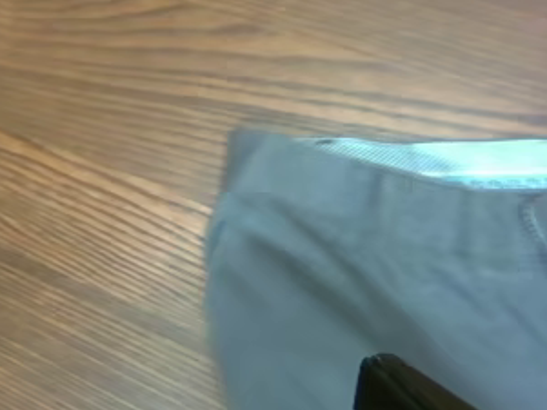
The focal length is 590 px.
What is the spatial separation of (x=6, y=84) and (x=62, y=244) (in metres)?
0.118

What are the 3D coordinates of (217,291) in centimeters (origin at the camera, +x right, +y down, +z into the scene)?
(-3.5, 5.1, 35.3)

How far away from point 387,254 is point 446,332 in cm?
5.1

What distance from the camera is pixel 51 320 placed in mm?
352

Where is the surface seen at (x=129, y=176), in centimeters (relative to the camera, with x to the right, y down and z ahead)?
(-9.1, -1.8, 36.3)

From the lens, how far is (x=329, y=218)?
35.8 cm

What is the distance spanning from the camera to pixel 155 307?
1.155 ft

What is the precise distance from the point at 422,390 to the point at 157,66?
1.068 ft

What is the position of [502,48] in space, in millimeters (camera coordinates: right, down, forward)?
(132, -93, 370)

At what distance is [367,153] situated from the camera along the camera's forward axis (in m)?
0.363

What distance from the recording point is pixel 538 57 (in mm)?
369

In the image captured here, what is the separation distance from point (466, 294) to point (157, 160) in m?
0.193

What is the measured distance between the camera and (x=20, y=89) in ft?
1.221

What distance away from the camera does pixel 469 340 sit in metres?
0.349

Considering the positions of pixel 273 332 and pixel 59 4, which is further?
pixel 59 4

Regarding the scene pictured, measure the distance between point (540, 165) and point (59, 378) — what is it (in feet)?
1.001

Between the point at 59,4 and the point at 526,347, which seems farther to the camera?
the point at 59,4

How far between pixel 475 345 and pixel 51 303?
24.4cm

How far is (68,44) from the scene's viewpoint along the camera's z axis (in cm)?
37.6

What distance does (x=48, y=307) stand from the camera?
1.157 ft

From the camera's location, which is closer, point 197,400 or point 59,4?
point 197,400
